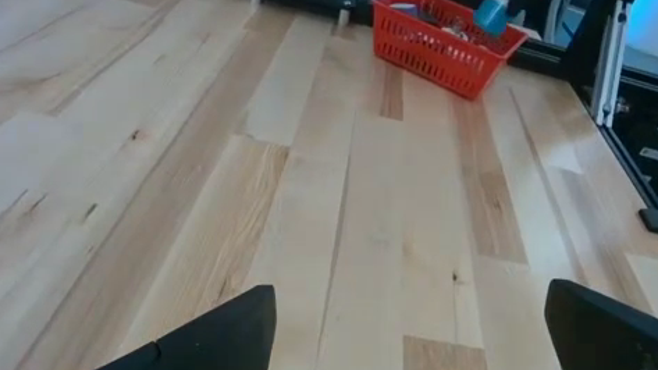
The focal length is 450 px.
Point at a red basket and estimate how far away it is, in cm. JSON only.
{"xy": [458, 63], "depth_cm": 45.7}
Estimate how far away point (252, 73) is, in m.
0.41
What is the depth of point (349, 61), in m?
0.47
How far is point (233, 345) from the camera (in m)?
0.08
